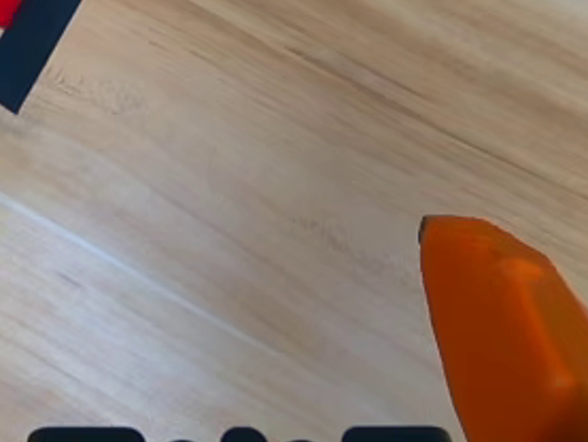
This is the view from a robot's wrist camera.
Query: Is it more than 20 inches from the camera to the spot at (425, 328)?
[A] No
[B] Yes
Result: A
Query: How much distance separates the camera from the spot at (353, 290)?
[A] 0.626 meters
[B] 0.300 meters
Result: B
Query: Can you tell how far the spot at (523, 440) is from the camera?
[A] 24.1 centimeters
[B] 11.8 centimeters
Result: B
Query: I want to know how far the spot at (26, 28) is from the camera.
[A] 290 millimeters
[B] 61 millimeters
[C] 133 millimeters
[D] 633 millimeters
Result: A
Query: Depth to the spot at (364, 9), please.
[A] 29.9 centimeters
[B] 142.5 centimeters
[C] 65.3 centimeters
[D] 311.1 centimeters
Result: A
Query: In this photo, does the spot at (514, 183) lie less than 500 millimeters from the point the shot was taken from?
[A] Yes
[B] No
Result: A
